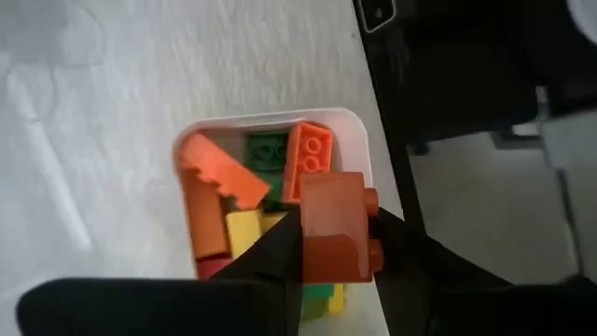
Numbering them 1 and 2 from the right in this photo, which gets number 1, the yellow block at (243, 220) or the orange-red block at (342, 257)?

the orange-red block

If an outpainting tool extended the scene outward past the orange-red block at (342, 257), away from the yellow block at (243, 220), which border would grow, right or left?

right

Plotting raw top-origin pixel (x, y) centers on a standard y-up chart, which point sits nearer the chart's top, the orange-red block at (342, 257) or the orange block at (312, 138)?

the orange-red block

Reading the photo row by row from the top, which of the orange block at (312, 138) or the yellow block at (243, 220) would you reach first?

the orange block

